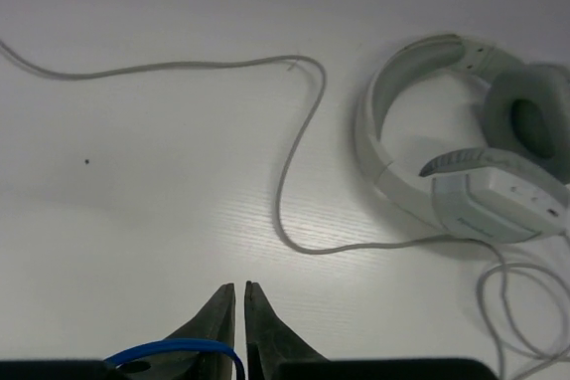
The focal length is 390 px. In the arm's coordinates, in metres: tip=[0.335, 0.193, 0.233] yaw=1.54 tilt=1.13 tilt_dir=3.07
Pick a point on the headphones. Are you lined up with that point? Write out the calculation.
Headphones: pixel (500, 193)
Where the gripper would land, going straight down: (230, 321)
Gap right in the picture ≈ 0.201 m
Gap up in the picture ≈ 0.087 m
Picture right, in the arm's axes = (cos(yaw), sin(yaw)) = (cos(1.54), sin(1.54)) = (0.031, 1.000)
Picture up, in the arm's axes = (-sin(yaw), cos(yaw)) = (-1.000, 0.031)
Move = gap right × picture right + gap up × picture up = 0.201 × (0.031, 1.000) + 0.087 × (-1.000, 0.031) = (-0.081, 0.204) m
Goal = tip + move = (0.335, 0.193) + (-0.081, 0.204) = (0.254, 0.397) m
Length of the move = √((-0.081)² + 0.204²) = 0.219 m
Lined up (within 0.02 m)? 0.219 ≥ 0.02, so no
